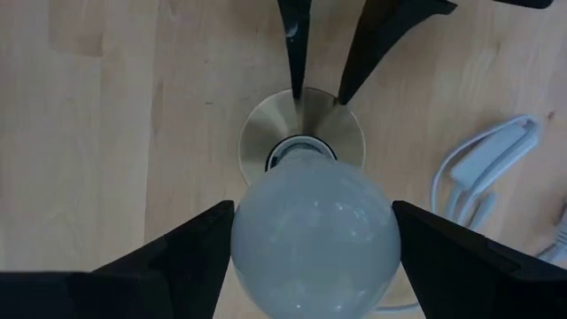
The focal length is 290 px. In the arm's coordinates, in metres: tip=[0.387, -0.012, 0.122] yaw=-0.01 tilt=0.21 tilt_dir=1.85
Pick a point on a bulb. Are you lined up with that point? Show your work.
Bulb: pixel (315, 243)
Spot straight below the gripper: (314, 210)
Error right in the image ≈ -0.001 m
Error up in the image ≈ -0.002 m
Image right, in the arm's axes = (cos(yaw), sin(yaw)) = (cos(-0.01), sin(-0.01)) = (1.000, -0.010)
Image up, in the arm's axes = (-sin(yaw), cos(yaw)) = (0.010, 1.000)
Move = error right * image right + error up * image up = -0.001 * (1.000, -0.010) + (-0.002) * (0.010, 1.000) = (-0.001, -0.002) m
Goal = tip + move = (0.387, -0.012) + (-0.001, -0.002) = (0.386, -0.014) m
Length of the move = sqrt((-0.001)^2 + (-0.002)^2) = 0.002 m
Lined up (within 0.02 m)? 0.002 < 0.02, so yes
